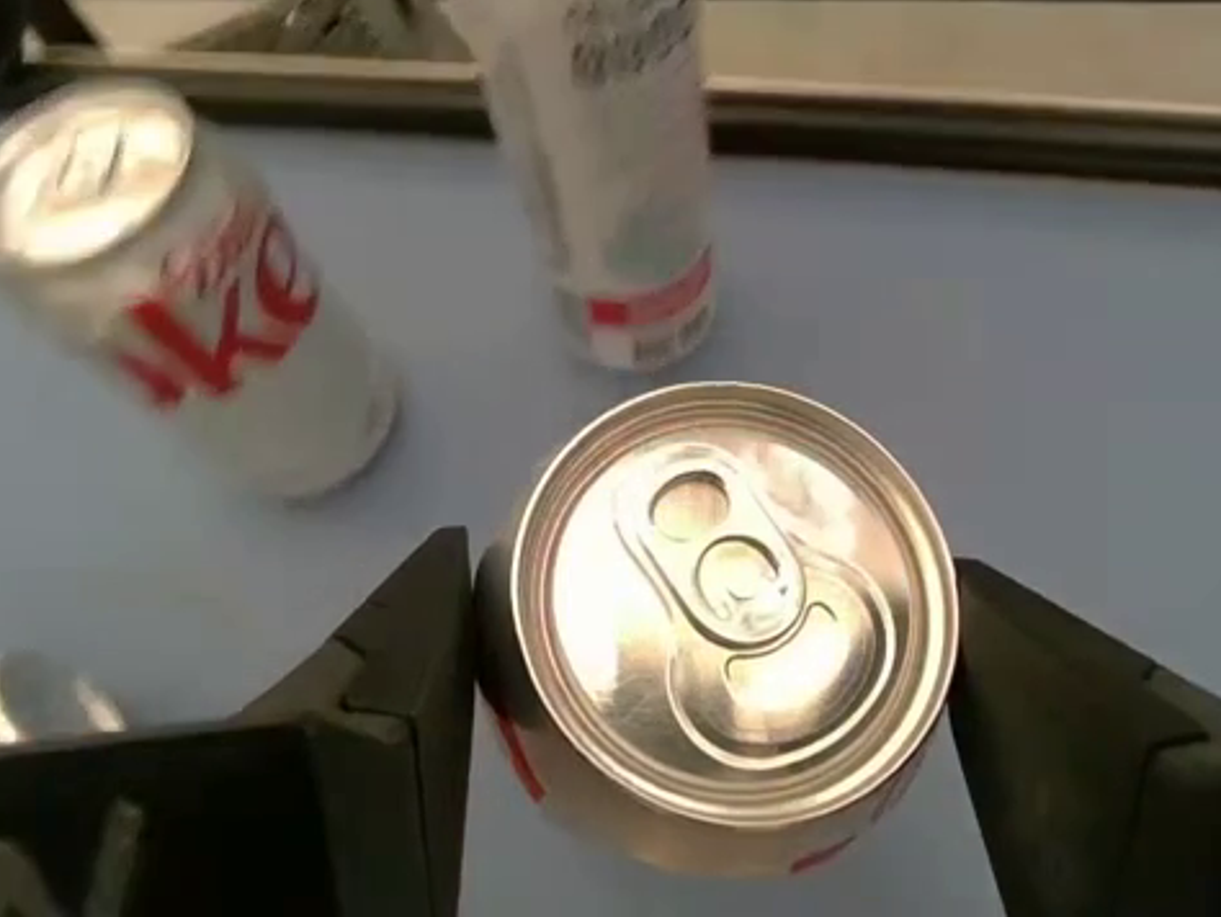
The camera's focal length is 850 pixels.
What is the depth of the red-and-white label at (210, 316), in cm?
21.1
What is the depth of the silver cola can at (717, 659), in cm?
9.6
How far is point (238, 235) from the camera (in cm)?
20.2
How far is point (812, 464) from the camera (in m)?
0.103
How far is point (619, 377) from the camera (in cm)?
30.5
